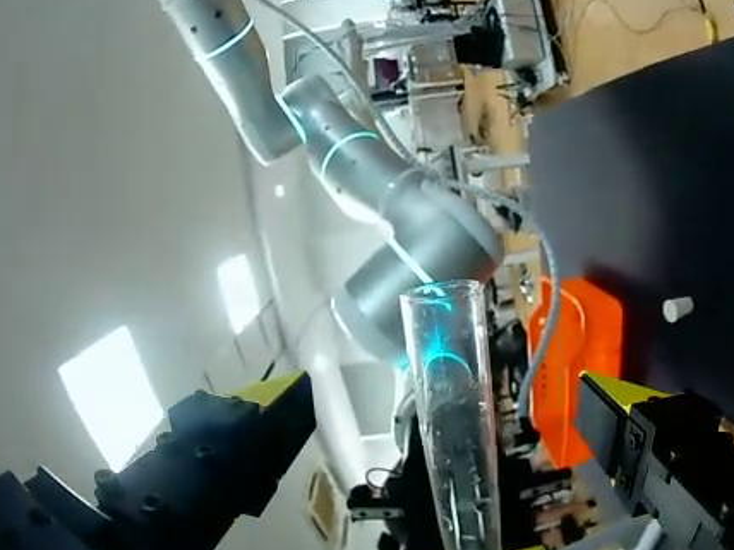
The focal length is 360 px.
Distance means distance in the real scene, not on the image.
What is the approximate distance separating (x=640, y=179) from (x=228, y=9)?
1.738 feet

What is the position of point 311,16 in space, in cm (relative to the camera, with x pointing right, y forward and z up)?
(-109.4, 464.8, 398.5)

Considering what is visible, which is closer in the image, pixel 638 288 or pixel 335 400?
pixel 638 288

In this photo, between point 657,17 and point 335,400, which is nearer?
point 657,17

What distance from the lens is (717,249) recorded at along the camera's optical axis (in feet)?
0.64

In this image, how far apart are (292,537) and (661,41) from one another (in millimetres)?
4346

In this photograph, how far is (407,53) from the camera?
3.88 meters

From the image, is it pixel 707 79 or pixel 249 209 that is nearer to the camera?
pixel 707 79

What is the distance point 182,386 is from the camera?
2.16m

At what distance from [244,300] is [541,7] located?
3.29 m

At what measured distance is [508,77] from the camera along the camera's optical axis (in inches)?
80.31

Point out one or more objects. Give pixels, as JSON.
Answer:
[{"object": "tube", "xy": [450, 415]}]

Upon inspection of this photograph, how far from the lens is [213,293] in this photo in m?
2.82

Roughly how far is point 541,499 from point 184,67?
10.957ft

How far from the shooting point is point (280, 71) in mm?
4631

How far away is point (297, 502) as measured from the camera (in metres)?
3.21

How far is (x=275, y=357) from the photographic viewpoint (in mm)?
3788

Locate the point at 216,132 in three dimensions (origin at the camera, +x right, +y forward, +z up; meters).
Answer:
(-1.479, 3.066, 1.283)
